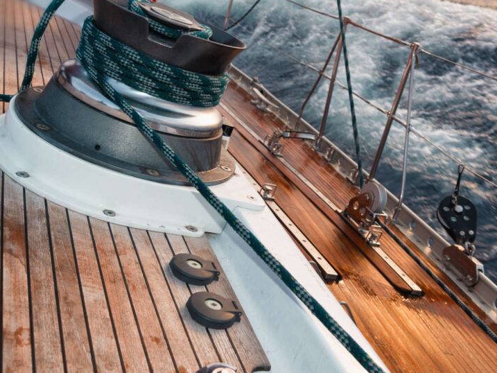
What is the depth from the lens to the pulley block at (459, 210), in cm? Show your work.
Edge pixels: (459, 165), (463, 246)
True span across the view ≈ 33.3 cm
Apparent span = √((463 − 459)² + (246 − 165)²) = 81 px
Focal length ≈ 470 px
Depth = focal length × true span / apparent span = 470 × 33.3 / 81 = 193.2 cm
